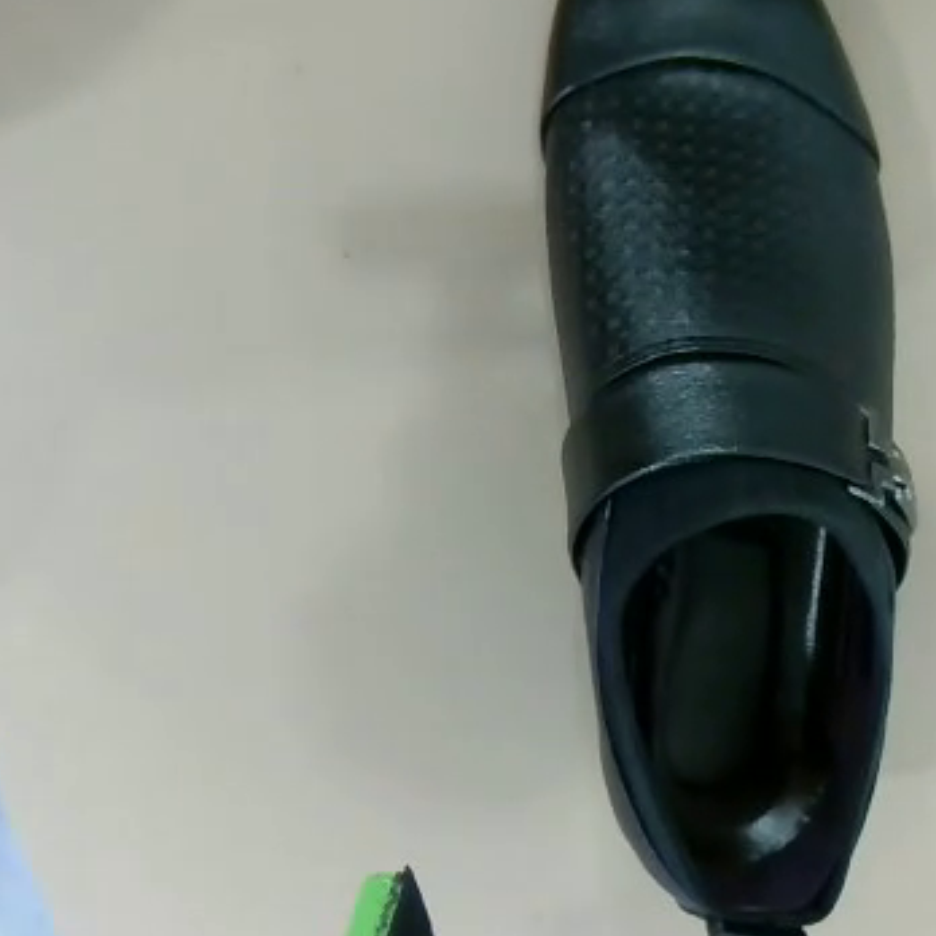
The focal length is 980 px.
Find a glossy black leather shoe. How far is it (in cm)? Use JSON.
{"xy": [716, 216], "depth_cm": 19.9}
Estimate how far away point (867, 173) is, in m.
0.218
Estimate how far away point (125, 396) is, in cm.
27.7
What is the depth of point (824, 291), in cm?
20.5
